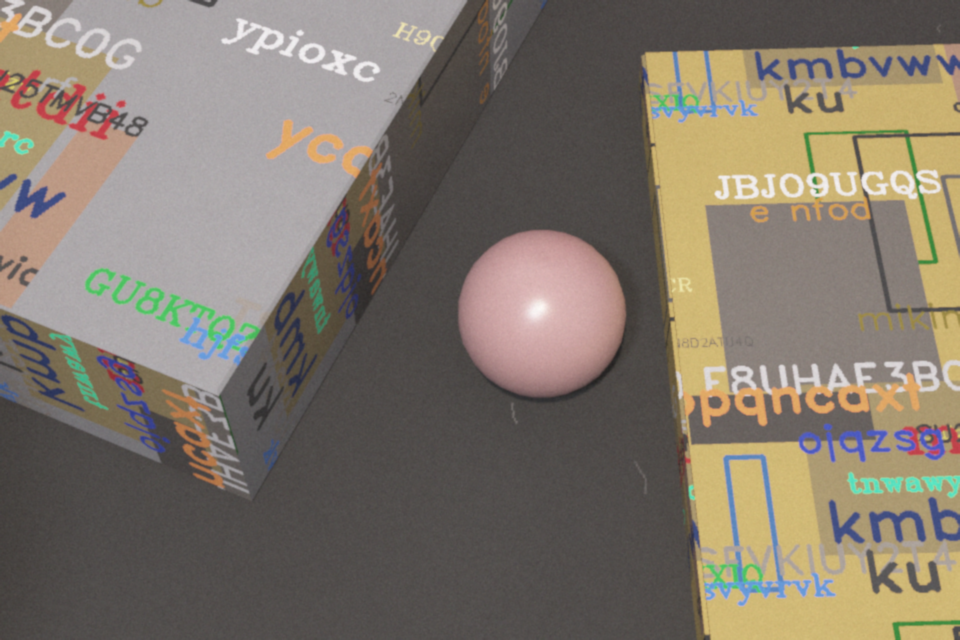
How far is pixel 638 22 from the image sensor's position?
1.440 ft

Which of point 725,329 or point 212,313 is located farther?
point 725,329

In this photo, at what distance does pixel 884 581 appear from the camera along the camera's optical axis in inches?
12.93

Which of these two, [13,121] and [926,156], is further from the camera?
[926,156]

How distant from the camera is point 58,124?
355 mm

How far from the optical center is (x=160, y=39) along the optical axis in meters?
0.369

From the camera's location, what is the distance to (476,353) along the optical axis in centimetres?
35.2

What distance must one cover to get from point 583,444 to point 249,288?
9.0cm

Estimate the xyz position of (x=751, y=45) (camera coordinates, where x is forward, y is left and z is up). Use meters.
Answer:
(0.433, -0.078, 0.078)

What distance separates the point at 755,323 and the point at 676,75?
0.081 metres

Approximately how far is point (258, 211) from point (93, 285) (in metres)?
0.040

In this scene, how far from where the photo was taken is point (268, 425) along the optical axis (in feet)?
1.143

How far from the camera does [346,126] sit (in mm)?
353

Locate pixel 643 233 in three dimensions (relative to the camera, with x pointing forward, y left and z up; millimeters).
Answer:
(398, -43, 23)

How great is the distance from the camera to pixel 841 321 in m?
0.365

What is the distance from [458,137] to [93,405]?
12.3 centimetres

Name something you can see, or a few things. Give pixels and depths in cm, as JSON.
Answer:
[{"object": "ball", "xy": [541, 313], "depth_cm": 34.0}]

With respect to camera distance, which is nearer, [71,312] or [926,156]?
[71,312]
